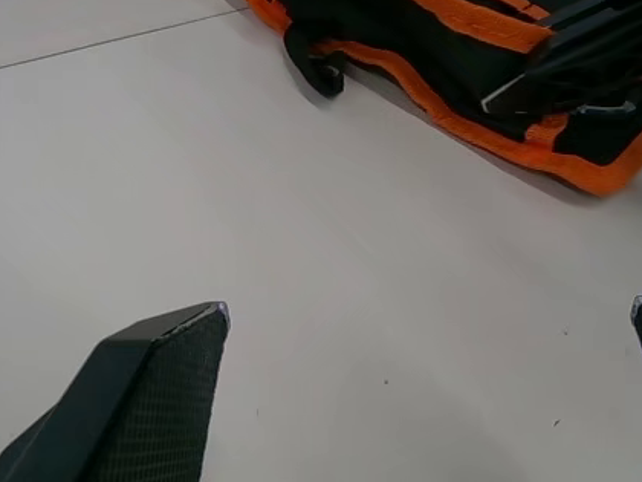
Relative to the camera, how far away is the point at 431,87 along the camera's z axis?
243mm

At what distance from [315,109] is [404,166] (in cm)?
4.6

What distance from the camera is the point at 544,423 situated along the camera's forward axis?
0.145 metres

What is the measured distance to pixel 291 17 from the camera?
27.3 cm

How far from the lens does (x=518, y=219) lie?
0.201 metres

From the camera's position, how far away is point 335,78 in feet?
0.821

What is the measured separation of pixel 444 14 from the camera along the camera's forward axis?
220mm

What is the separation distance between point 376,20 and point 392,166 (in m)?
0.067

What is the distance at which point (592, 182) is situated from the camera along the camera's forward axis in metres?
0.207

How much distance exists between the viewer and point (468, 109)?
0.764 feet

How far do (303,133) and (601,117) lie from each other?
11.3 cm

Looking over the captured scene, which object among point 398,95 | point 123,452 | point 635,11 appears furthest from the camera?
point 398,95

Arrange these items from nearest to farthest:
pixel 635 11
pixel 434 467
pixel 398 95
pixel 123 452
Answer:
1. pixel 123 452
2. pixel 434 467
3. pixel 635 11
4. pixel 398 95

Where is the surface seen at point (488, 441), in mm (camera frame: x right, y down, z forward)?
(41, 49, 143)

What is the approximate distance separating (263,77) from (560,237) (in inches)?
5.36

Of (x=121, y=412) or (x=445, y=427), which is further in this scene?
(x=445, y=427)

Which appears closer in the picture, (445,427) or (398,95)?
(445,427)

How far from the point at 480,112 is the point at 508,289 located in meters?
0.083

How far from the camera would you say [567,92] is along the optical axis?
8.43 inches

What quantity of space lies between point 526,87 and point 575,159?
32mm

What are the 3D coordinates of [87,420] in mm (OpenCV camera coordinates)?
(-24, 19, 65)

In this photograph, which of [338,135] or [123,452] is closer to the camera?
[123,452]

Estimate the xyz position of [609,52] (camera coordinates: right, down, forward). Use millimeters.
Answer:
(100, -66, 202)
